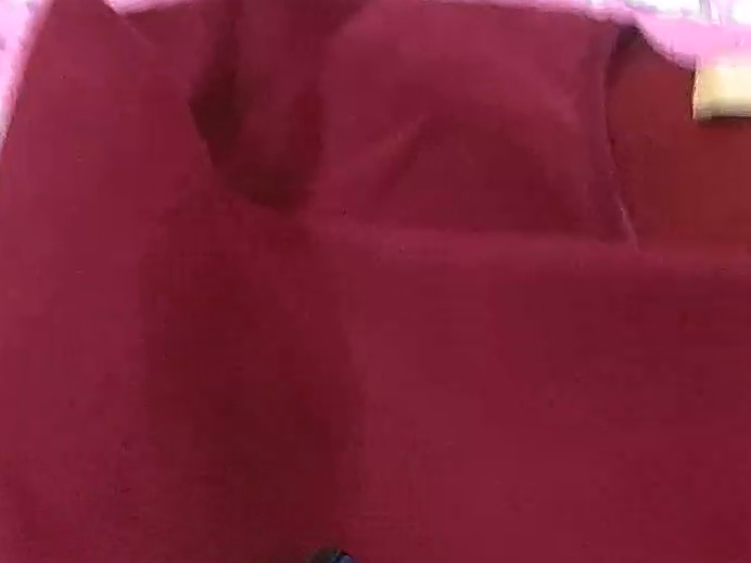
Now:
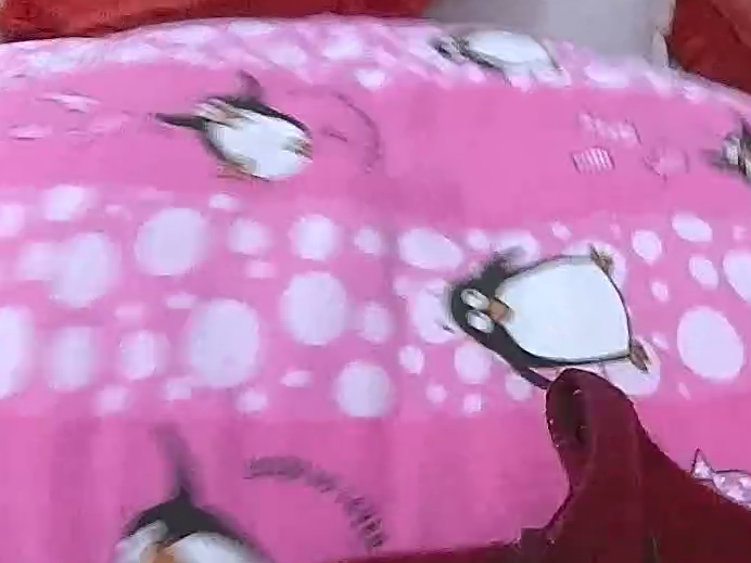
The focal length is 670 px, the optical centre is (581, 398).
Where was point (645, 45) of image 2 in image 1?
out of view
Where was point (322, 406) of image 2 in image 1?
out of view
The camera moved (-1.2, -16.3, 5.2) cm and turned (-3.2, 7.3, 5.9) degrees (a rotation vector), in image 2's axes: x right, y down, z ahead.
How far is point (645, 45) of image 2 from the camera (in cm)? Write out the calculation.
In image 1: out of view, so can't triangulate
Estimated depth ≈ 54.9 cm
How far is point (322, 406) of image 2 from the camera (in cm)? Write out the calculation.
In image 1: out of view, so can't triangulate
Estimated depth ≈ 14.6 cm
